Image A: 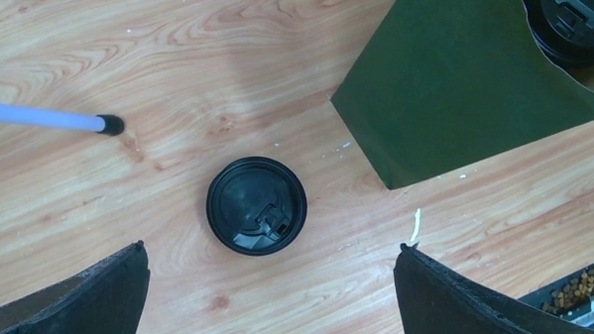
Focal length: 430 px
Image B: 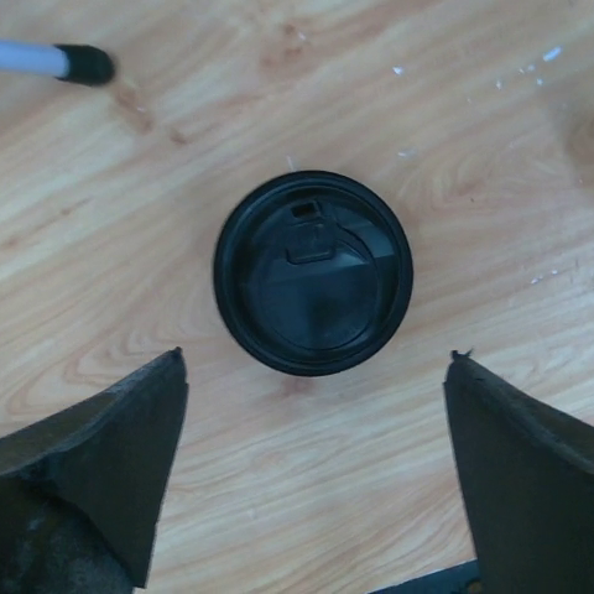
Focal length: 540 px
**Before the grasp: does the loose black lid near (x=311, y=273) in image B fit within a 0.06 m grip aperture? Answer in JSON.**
{"value": false}

